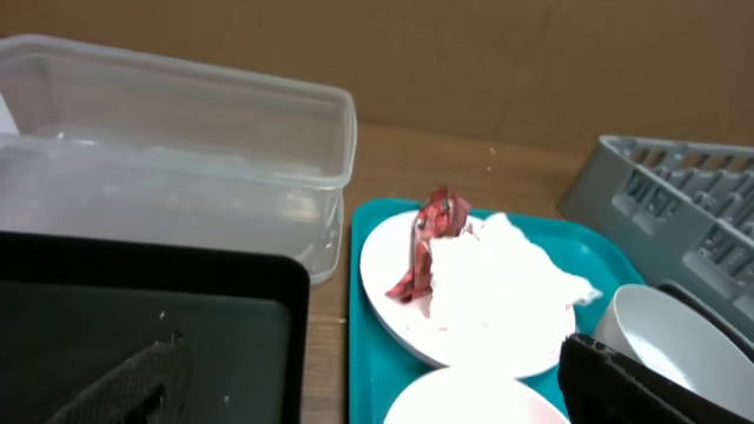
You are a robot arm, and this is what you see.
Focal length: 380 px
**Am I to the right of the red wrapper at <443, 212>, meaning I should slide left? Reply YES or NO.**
NO.

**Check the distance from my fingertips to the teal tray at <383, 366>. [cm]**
19.1

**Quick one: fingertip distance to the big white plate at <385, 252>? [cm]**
25.4

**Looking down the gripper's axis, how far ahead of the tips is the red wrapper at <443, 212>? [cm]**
26.0

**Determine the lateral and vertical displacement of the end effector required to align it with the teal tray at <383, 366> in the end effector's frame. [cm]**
right by 0.4 / down by 14.5

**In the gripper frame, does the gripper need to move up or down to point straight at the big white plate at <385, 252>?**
down

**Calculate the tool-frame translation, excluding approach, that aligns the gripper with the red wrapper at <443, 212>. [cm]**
right by 6.3 / down by 8.9

